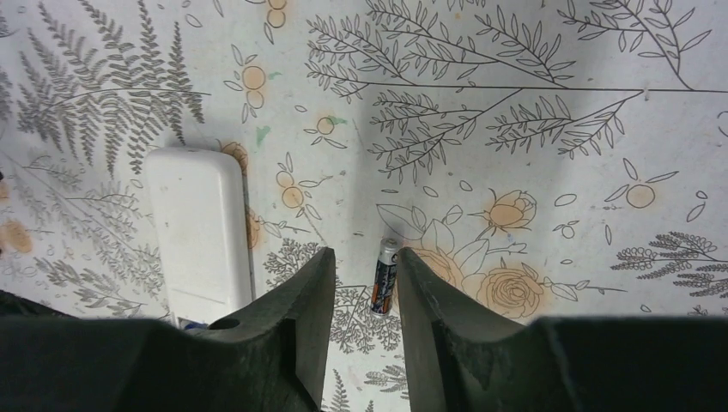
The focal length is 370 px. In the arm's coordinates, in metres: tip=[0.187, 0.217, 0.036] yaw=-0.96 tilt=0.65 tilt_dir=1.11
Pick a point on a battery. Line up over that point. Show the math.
Battery: at (385, 275)
Going straight down, the gripper lands at: (389, 227)
Gap right in the image ~ 0.001 m
Gap up in the image ~ -0.021 m
Image right, in the arm's axes = (cos(yaw), sin(yaw)) = (cos(-0.96), sin(-0.96)) = (0.574, -0.819)
Image up, in the arm's axes = (-sin(yaw), cos(yaw)) = (0.819, 0.574)
Move = gap right * image right + gap up * image up = 0.001 * (0.574, -0.819) + (-0.021) * (0.819, 0.574) = (-0.017, -0.013) m
Target = tip + move = (0.187, 0.217) + (-0.017, -0.013) = (0.170, 0.204) m
Distance to move = sqrt((-0.017)**2 + (-0.013)**2) = 0.021 m
Already lined up (within 0.02 m)? 0.021 >= 0.02, so no
